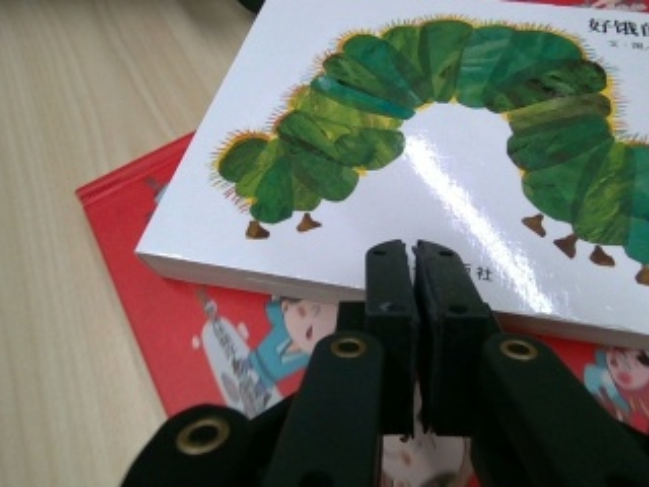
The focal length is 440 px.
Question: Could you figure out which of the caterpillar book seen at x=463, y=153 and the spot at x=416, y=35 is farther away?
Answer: The spot at x=416, y=35

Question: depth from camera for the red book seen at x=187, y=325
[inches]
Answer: 5.0 inches

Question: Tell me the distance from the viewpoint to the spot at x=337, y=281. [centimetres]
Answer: 10.1 centimetres

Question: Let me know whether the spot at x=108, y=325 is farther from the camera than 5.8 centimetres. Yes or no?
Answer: Yes

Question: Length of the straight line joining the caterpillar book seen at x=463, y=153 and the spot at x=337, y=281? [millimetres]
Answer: 61 millimetres

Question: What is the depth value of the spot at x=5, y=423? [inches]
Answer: 5.1 inches

